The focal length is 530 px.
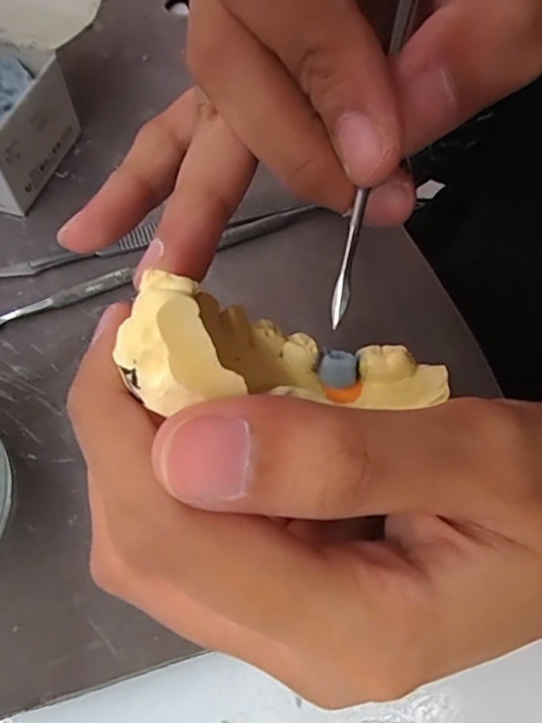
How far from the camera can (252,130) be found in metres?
0.10

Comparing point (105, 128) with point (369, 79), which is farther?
point (105, 128)

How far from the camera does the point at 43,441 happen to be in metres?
0.17

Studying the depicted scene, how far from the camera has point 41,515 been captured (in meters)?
0.15

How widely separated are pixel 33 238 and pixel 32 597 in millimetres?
135

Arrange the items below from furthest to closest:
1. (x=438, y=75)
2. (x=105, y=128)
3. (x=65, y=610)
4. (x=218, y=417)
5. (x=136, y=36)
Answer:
(x=136, y=36), (x=105, y=128), (x=65, y=610), (x=438, y=75), (x=218, y=417)

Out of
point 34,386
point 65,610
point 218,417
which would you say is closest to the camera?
point 218,417

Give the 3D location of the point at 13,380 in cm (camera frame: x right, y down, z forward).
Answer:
(-9.0, 0.7, 17.5)

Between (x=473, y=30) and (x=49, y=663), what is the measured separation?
0.555 feet

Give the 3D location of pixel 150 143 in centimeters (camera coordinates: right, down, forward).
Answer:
(-2.9, -5.1, 12.6)

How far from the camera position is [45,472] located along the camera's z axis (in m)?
0.16

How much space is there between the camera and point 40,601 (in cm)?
14.2

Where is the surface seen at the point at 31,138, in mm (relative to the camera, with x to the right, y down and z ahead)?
(-94, -85, 201)

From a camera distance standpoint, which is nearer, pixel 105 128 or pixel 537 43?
pixel 537 43

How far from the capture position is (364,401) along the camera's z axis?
108 millimetres

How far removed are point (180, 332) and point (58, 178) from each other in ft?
0.58

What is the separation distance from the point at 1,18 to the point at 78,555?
0.22m

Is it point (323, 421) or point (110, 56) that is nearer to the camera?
point (323, 421)

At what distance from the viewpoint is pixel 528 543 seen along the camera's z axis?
0.09 metres

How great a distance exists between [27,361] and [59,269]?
0.04 meters

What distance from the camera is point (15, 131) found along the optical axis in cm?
19.2

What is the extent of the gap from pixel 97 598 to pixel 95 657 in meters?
0.01

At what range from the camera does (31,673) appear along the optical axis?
131 mm
